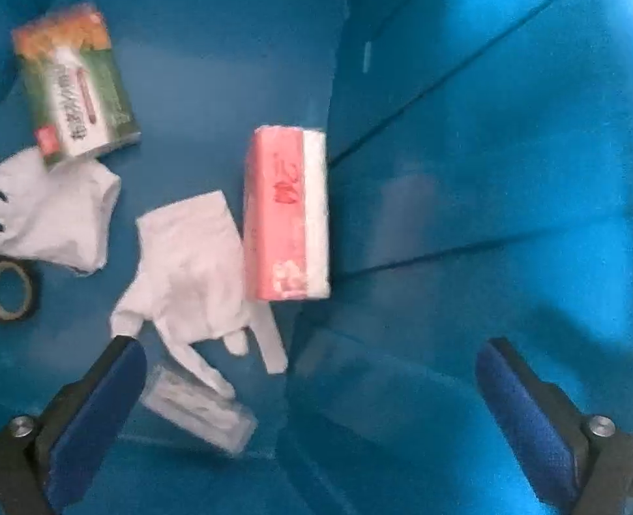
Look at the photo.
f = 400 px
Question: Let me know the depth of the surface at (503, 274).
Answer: about 5.9 inches

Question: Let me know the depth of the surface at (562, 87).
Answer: about 5.0 inches

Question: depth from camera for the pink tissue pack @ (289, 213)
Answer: about 10.2 inches

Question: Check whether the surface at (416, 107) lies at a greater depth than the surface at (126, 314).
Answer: no

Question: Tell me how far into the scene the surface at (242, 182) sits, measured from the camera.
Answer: about 12.7 inches

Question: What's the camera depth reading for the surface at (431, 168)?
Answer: about 8.1 inches

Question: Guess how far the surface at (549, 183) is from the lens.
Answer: about 5.2 inches

